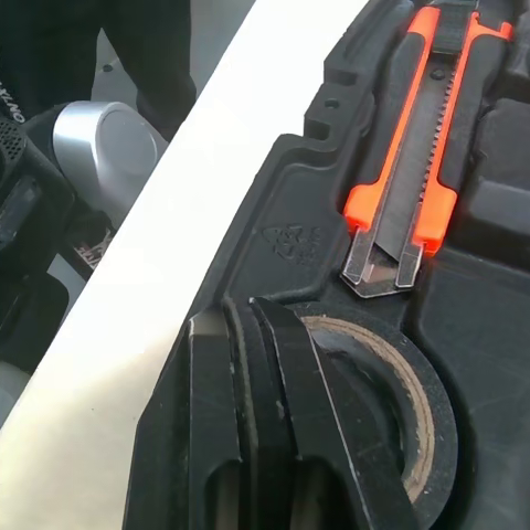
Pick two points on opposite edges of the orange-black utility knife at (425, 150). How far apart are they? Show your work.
True size: about 2.8 cm
Edge pixels: (372, 133), (465, 164)
Size in pixels = sqrt((465 - 372)^2 + (164 - 133)^2) = 98 px
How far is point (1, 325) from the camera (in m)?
0.258
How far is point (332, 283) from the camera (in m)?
0.108
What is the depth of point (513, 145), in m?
0.121
